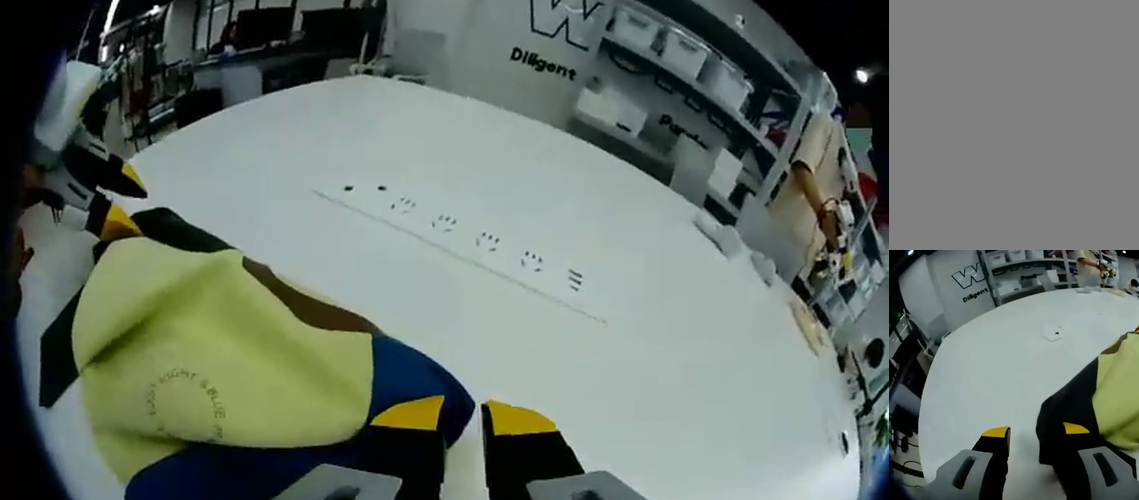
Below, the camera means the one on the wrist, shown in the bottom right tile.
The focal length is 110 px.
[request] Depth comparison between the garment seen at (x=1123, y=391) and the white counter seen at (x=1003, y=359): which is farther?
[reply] the white counter
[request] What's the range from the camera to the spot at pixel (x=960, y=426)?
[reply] about 17.4cm
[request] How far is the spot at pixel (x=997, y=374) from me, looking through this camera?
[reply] about 22.3cm
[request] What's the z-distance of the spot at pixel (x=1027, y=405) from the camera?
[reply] about 16.0cm
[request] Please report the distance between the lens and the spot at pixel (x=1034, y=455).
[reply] about 11.2cm
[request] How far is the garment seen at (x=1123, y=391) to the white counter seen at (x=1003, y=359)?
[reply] about 22.9cm
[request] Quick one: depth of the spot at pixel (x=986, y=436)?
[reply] about 8.3cm
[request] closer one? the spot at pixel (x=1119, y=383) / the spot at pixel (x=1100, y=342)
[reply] the spot at pixel (x=1119, y=383)
